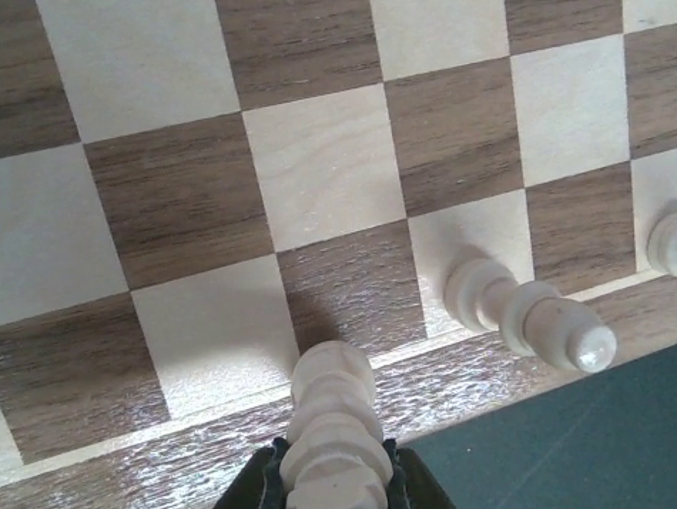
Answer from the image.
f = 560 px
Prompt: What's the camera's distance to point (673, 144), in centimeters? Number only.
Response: 14.3

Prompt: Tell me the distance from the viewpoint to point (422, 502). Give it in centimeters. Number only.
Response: 6.8

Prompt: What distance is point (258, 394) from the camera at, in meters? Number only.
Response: 0.124

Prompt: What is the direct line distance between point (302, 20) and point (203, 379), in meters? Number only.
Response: 0.077

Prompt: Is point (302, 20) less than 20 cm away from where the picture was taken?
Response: Yes.

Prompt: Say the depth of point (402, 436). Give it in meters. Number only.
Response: 0.137

